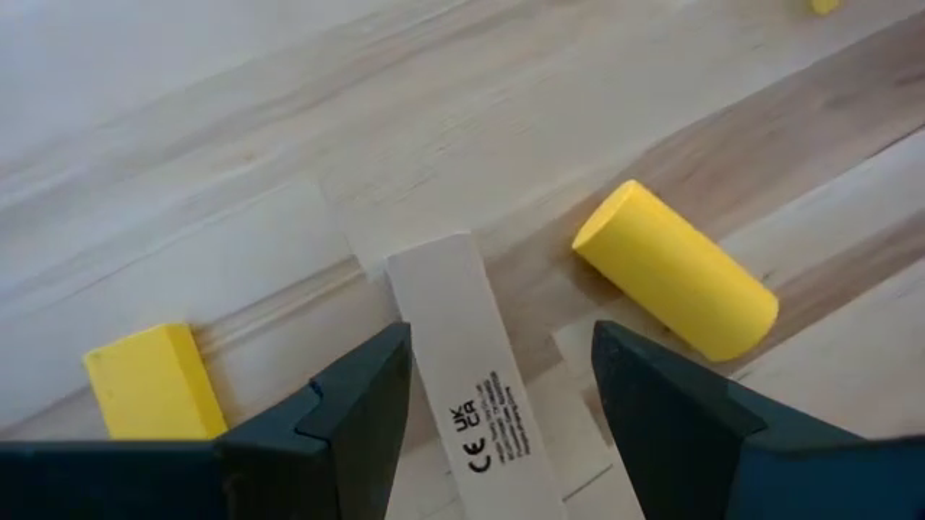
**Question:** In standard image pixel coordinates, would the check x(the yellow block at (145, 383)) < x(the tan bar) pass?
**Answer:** Yes

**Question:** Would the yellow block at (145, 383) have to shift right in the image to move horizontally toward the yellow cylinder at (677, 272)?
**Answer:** Yes

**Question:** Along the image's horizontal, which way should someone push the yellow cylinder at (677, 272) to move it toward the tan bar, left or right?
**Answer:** Left

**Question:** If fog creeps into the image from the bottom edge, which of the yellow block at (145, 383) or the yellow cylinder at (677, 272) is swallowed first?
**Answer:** The yellow block

